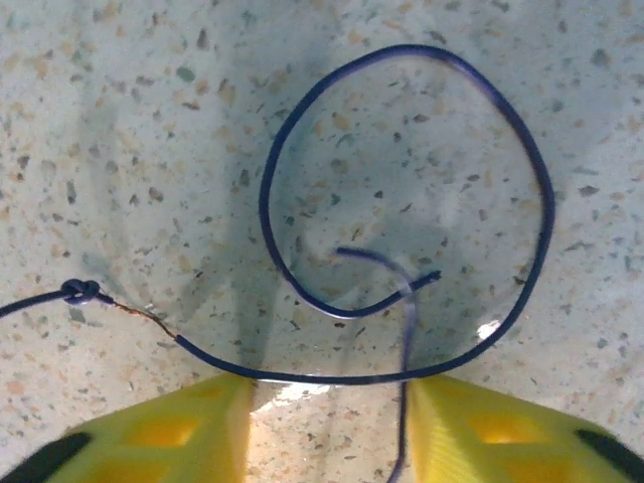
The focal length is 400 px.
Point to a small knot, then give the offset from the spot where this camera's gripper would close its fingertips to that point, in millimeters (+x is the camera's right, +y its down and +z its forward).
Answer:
(82, 292), offset (-55, -24, -6)

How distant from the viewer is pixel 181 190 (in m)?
0.081

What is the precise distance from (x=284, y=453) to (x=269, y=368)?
0.081ft

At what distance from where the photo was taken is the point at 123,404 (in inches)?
3.78

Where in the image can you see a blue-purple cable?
[543,202]

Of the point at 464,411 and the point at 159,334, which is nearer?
the point at 464,411

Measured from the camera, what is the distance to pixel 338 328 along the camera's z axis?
0.291 ft

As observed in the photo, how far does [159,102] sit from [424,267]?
63mm

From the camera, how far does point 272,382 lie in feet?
0.306

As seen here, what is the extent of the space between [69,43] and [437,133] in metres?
0.072

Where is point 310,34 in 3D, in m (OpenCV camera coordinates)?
(-0.002, -0.039, 0.072)

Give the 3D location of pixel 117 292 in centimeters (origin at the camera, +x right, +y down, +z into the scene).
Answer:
(-4.6, 1.0, 8.8)

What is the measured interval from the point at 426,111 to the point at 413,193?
0.016 meters

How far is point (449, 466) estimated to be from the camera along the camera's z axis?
6.2cm

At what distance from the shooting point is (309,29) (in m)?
0.072

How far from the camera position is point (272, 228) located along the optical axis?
0.083 meters

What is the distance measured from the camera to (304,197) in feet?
0.265
